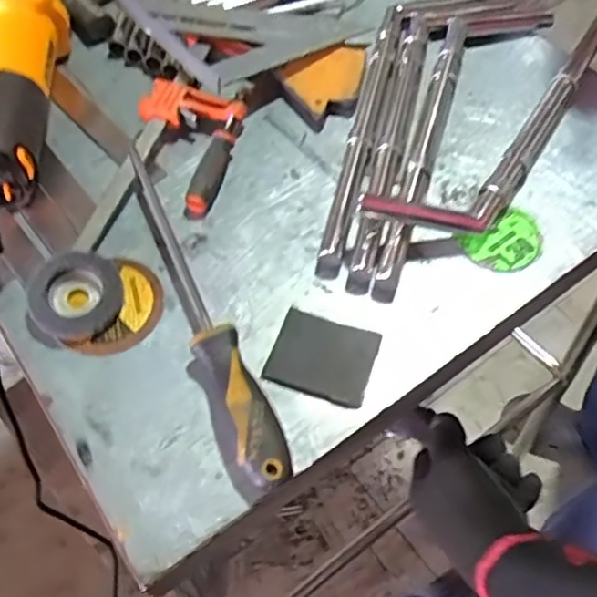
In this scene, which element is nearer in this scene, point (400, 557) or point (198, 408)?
point (198, 408)

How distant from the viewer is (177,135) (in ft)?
1.86

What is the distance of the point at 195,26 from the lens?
23.80 inches

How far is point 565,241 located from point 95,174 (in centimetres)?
39.0

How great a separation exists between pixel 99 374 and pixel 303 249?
0.18 m

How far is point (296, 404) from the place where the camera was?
1.421 ft

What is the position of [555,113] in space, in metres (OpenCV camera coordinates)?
(0.221, -0.159, 0.552)

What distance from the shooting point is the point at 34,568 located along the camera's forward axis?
1222 millimetres

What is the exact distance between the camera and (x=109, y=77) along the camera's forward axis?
60.9 cm

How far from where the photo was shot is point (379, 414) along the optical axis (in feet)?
1.41

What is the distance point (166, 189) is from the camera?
0.54 m

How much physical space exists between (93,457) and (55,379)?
6.5cm

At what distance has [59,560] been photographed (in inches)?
48.04

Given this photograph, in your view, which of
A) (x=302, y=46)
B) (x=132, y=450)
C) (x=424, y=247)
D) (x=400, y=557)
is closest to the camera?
(x=132, y=450)

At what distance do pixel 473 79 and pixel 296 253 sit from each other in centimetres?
25.7

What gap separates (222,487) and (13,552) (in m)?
1.03

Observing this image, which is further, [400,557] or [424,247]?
[400,557]

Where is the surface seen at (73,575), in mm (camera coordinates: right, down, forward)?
(-415, 511, 1203)

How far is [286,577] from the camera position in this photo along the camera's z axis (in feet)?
3.90

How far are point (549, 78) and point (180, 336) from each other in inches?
16.16

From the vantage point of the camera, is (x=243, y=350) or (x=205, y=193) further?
(x=205, y=193)

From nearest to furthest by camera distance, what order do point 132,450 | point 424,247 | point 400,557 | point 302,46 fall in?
point 132,450 → point 424,247 → point 302,46 → point 400,557

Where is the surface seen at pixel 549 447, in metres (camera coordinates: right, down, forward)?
(0.491, 0.291, 1.272)
